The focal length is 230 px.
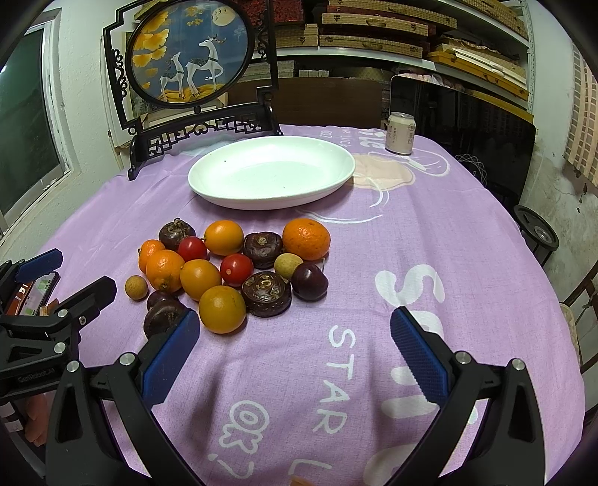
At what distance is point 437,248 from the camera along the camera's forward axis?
226 millimetres

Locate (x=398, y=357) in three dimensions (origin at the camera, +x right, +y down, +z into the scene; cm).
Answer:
(7.7, 8.5, 14.5)

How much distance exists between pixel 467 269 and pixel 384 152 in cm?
35.1

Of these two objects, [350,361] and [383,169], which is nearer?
[350,361]

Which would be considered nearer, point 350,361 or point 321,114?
point 350,361

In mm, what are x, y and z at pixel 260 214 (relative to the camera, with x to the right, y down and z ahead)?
(-44, -36, 284)

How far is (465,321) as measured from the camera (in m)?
0.15

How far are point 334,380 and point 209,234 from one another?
17.1cm

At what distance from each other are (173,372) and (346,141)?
0.55 metres

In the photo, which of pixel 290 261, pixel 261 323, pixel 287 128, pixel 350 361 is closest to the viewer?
pixel 350 361

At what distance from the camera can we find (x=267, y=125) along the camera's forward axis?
538 millimetres

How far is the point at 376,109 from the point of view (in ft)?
3.20

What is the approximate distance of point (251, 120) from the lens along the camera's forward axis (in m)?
0.52

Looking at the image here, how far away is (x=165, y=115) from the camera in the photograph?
111.4 cm

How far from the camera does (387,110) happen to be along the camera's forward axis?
3.150ft

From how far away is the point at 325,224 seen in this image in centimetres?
26.7

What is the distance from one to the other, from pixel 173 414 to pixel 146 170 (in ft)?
1.77

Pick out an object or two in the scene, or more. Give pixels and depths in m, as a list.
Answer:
- white oval plate (228,198): 0.247 m
- fruits (232,269): 0.188 m
- can (401,134): 0.419 m
